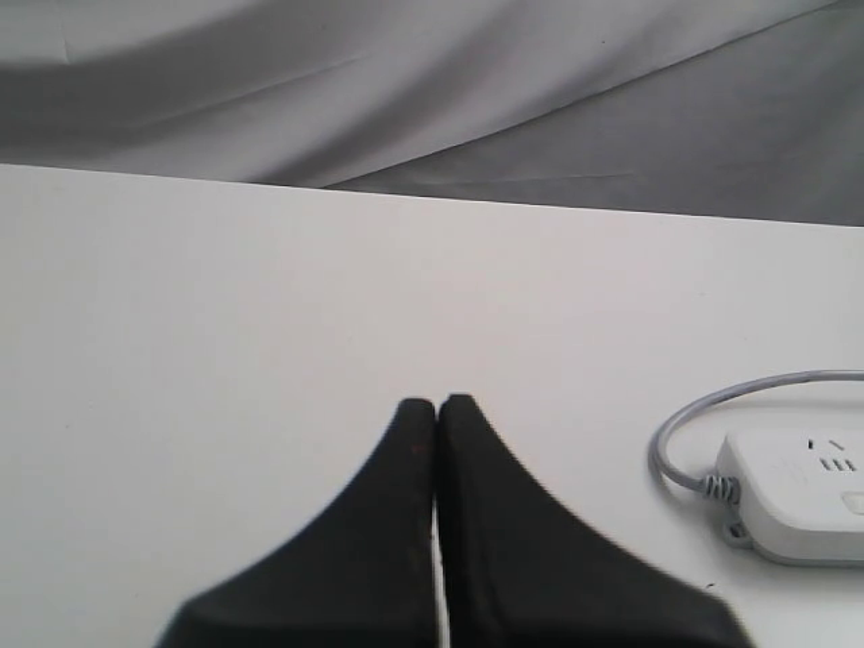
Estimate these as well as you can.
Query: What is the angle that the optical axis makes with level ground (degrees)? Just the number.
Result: 34
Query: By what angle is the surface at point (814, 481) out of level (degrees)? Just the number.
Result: 2
